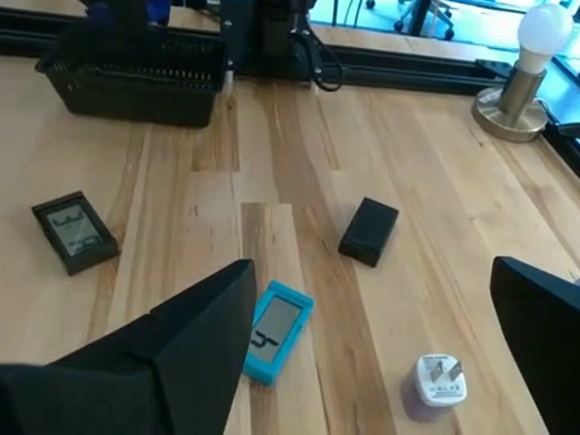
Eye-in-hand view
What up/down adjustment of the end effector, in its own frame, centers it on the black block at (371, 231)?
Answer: down 9.6 cm
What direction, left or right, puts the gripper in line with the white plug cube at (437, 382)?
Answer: right
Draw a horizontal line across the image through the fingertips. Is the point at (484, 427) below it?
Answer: yes
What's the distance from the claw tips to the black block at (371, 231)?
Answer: 25.1 cm
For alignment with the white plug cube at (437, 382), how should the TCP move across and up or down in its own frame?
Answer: right 4.7 cm and down 13.8 cm
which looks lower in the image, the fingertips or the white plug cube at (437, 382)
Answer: the white plug cube at (437, 382)
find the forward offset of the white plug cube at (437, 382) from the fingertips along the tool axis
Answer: 10.5 cm
